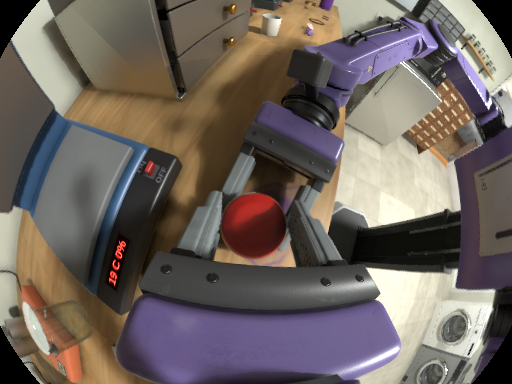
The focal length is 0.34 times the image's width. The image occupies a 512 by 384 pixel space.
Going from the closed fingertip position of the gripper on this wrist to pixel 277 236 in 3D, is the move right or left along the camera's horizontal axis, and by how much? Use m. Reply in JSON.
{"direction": "right", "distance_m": 0.018}

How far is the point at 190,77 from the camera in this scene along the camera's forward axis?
0.221 m

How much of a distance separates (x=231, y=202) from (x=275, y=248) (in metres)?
0.057

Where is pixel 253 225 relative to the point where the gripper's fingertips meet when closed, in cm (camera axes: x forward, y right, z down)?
(-0.7, -0.3, 1.3)

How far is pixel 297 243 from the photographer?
12.4cm

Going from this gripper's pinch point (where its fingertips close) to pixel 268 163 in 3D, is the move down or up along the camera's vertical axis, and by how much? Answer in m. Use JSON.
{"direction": "up", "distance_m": 0.054}

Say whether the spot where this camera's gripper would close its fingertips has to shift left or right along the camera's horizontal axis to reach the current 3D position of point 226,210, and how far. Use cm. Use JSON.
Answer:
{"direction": "left", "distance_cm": 2.6}

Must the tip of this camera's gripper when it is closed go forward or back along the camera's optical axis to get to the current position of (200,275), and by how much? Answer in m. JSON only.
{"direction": "back", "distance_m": 0.098}

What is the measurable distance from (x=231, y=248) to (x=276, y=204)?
5.6 centimetres

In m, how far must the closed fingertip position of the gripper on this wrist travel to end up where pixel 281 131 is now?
0.078

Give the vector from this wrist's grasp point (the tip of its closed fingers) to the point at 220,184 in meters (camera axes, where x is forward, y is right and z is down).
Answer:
(0.064, -0.045, -0.025)

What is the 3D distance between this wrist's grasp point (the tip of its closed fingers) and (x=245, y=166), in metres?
0.047

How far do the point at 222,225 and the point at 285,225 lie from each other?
5.6 centimetres

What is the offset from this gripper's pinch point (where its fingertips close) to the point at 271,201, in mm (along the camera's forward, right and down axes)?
(4, 14, -7)

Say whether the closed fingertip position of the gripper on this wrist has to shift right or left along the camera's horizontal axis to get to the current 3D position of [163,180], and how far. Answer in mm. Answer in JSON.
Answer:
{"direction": "left", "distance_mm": 106}

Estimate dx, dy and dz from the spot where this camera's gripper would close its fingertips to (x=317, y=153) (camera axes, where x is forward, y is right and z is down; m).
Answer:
(0.007, 0.059, -0.053)

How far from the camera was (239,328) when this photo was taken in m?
0.039

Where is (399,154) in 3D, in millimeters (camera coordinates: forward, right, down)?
(1461, 1614, -422)

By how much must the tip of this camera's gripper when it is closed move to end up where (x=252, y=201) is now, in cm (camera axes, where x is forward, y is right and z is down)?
(-0.1, -0.3, -0.7)

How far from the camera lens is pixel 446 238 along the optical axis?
1.046ft
